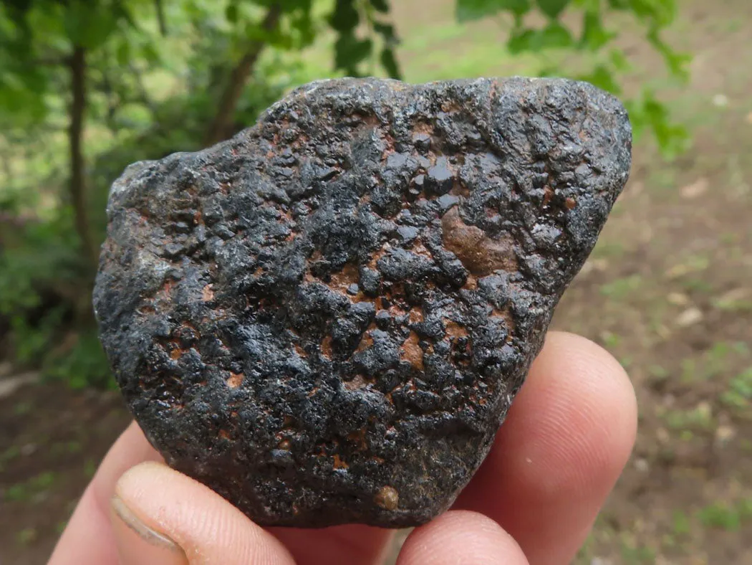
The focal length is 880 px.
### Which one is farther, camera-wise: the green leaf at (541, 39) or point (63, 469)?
Point (63, 469) is more distant.

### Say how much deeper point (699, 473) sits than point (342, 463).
I'd say 364 millimetres.

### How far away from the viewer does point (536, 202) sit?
Approximately 493 millimetres.

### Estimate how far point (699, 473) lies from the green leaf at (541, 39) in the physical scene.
Straight line: 454 millimetres.

